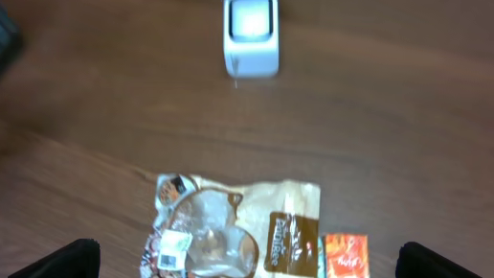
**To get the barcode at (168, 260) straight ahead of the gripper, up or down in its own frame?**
Down.

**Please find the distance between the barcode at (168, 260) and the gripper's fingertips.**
About 13.1 inches.

